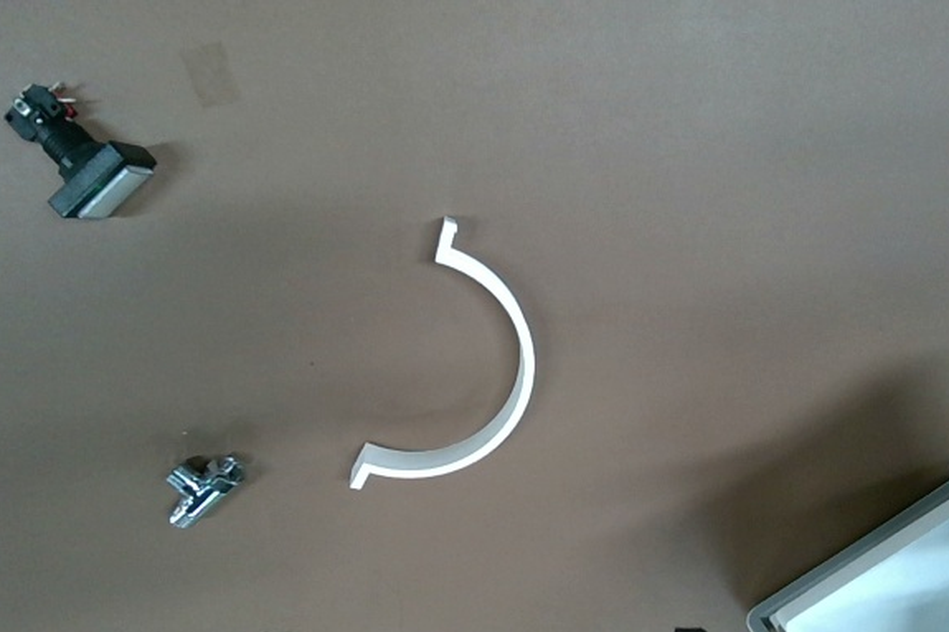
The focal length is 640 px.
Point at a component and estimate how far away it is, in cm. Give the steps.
Pixel: (202, 479)
Endpoints: (181, 465), (215, 503)
Size in pixels = √((215 − 181)² + (503 − 465)²) = 51 px
Actual size ≈ 3.4 cm
Depth = focal length × actual size ÷ size in pixels = 640 × 3.4 ÷ 51 = 42.7 cm
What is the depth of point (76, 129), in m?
0.34
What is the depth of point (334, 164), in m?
0.38
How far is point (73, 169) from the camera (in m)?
0.34
